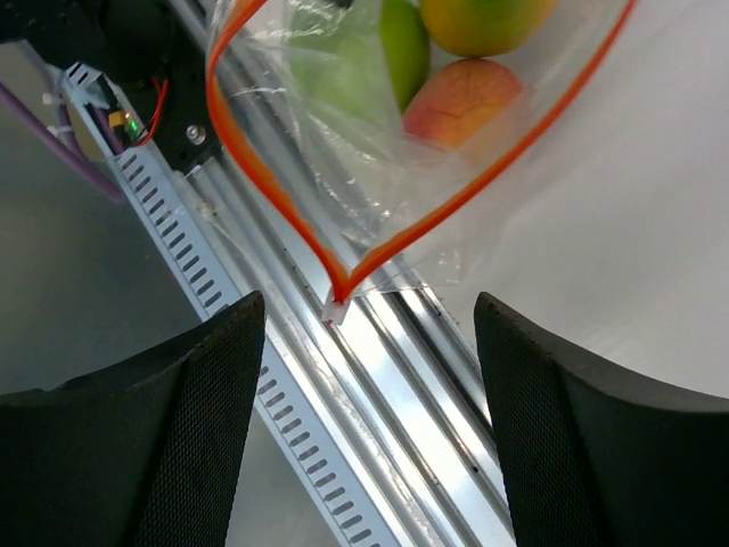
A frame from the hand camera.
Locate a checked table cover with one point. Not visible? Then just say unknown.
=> unknown
What distance separates the spot at pixel (x=473, y=452) from the camera (mm)? Leave out the unit.
=> 286
What's the distance from my viewpoint to the fruits seen at (x=467, y=97) (mm)? Leave out the unit. Not visible? Then just say unknown.
=> 240
What is the distance between the camera and the spot at pixel (x=198, y=108) (mm)? Leave out the unit.
=> 343
